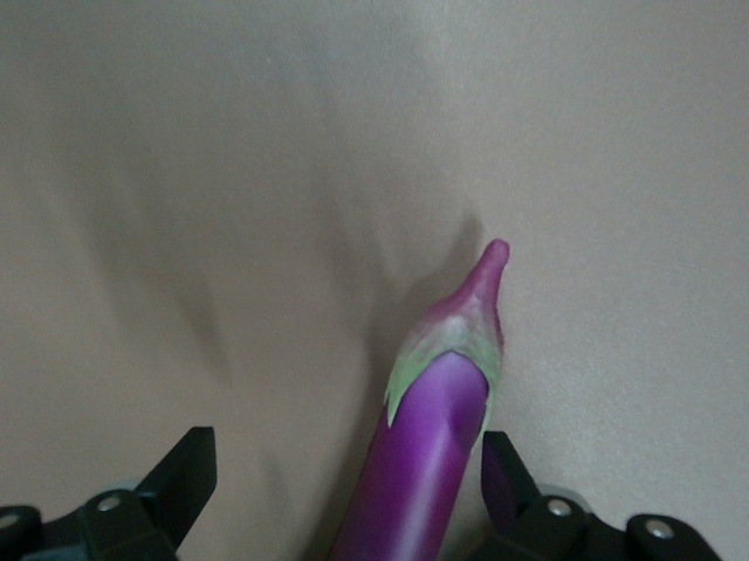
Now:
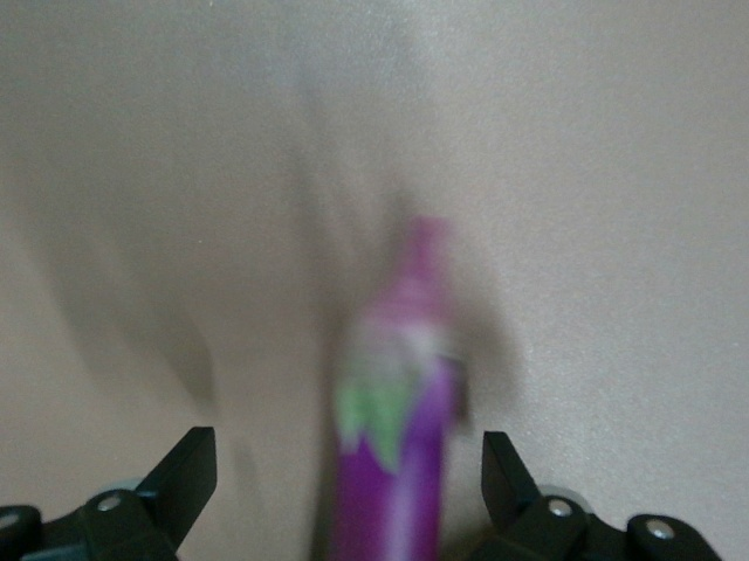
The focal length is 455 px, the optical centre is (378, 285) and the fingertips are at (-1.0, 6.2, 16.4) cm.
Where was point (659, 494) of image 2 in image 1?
[660, 494]
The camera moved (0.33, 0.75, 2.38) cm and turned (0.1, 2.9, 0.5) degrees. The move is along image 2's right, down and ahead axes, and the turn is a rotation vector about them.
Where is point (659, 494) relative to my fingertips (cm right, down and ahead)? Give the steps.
In image 1: (660, 494)
Lens distortion: small
Corrected for the turn = (660, 494) rotated by (-0.1, -2.9, -0.5) degrees = (631, 487)
Disparity in x = 631 - 659 = -28 px
Pixels from centre = 631 - 378 = 253 px
Depth = (focal length × move right - pixels from centre × move ahead) / disparity = (455 × 0.33 - 253 × 2.38) / (-28) = (150.15 - 602.14) / (-28) = -451.99 / (-28) = 16.1 cm
Right of the camera ≈ 10.1 cm
Down from the camera ≈ 7.5 cm
Offset = (right, down, depth) - fingertips = (10.1, 7.5, 16.1) - (-1.0, 6.2, 16.4) = (11.1, 1.3, -0.3) cm
Would closing now pinch that exact spot? no
